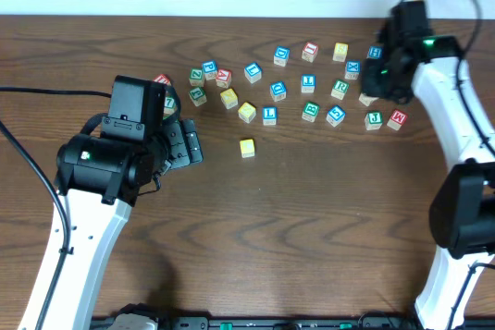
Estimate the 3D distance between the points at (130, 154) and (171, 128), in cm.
17.5
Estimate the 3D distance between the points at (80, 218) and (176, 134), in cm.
22.3
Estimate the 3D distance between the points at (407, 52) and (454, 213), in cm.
25.1
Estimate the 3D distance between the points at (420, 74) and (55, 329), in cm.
53.7
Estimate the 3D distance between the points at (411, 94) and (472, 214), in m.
0.35
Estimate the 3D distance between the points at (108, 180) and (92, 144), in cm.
4.5
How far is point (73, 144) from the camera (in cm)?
43.2
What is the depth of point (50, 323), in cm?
38.2
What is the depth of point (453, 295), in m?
0.61
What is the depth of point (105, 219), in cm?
41.2
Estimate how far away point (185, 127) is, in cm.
62.9
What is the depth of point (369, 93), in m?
0.79
